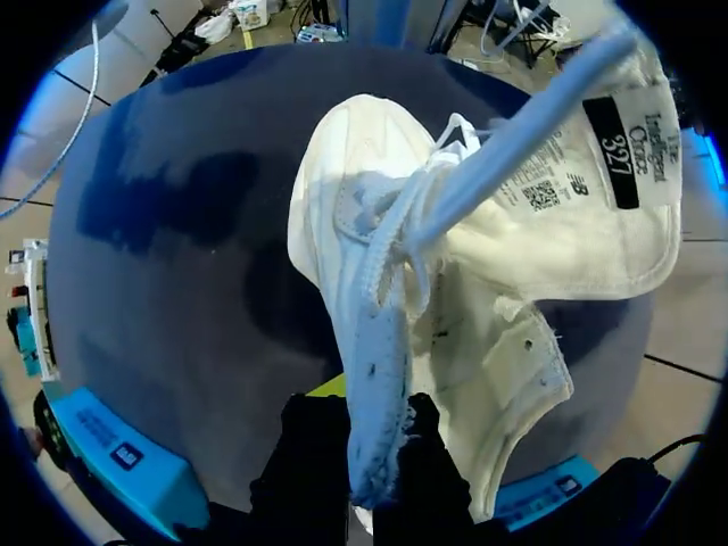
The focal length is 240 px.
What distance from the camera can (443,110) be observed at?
21.7cm

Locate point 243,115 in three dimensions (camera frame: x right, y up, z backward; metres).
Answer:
(-0.138, 0.192, -0.209)

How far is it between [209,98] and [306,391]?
38.9 cm

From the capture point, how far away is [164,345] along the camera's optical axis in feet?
0.714

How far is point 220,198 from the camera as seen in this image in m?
0.214

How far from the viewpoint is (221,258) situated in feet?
0.711

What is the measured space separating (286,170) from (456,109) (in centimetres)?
20.9

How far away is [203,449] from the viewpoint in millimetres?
225

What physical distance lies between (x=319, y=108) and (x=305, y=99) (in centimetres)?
2.4

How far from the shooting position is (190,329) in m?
0.218

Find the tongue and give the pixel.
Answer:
[592, 171]

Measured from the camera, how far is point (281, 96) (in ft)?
0.688

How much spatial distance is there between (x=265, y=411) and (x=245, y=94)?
37.9cm

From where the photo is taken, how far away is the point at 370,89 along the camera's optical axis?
213mm

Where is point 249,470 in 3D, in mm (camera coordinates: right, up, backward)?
(-156, -267, -228)

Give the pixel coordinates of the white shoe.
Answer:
(455, 286)
